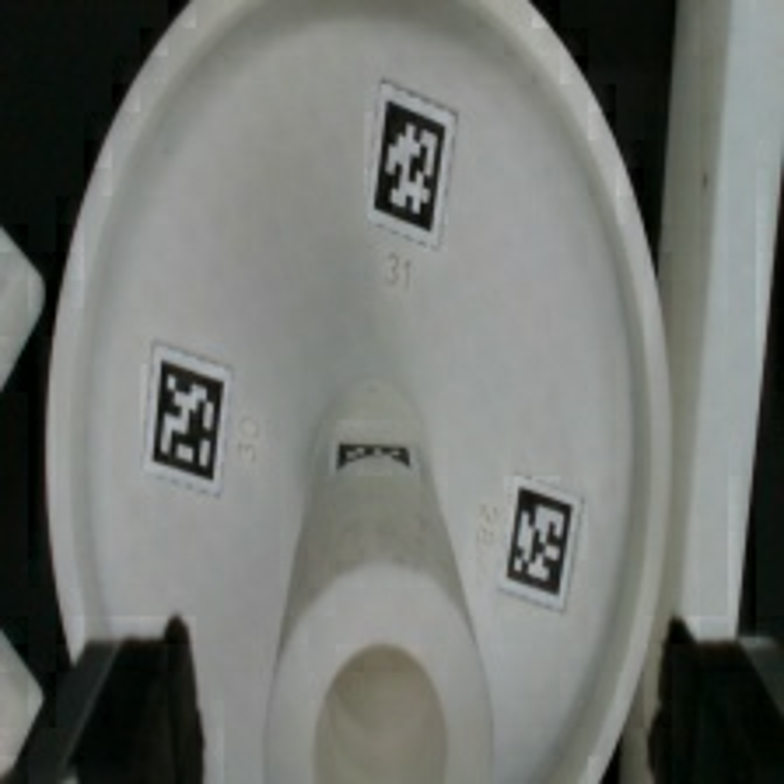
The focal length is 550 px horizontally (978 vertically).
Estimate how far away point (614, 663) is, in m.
0.200
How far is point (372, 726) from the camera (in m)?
0.114
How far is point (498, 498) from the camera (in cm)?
19.7
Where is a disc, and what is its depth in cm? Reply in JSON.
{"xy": [351, 281], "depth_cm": 18.4}
